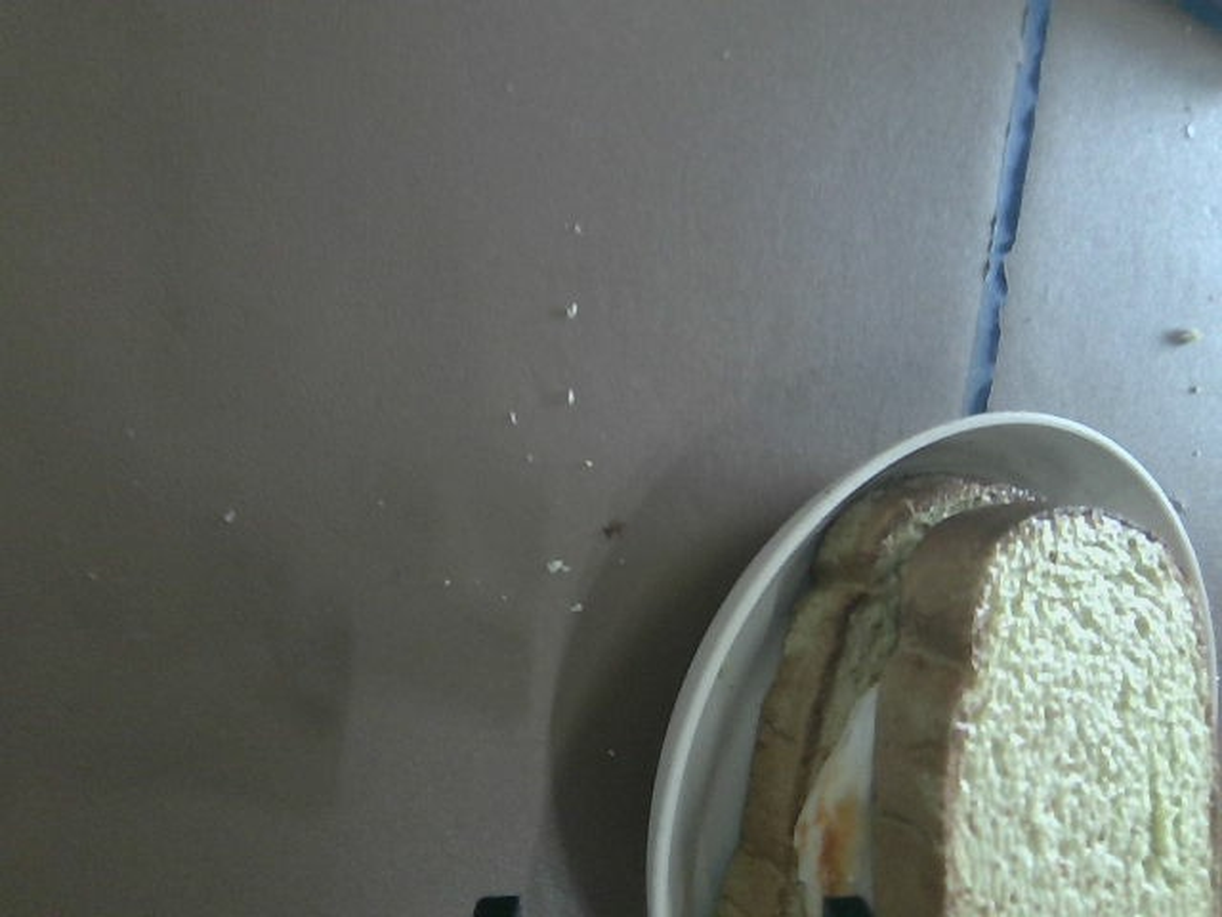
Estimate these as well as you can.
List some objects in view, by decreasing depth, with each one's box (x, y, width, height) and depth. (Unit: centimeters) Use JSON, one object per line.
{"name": "white bowl", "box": [647, 413, 560, 504], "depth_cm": 21.5}
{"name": "bread sandwich", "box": [718, 476, 500, 441], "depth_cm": 18.1}

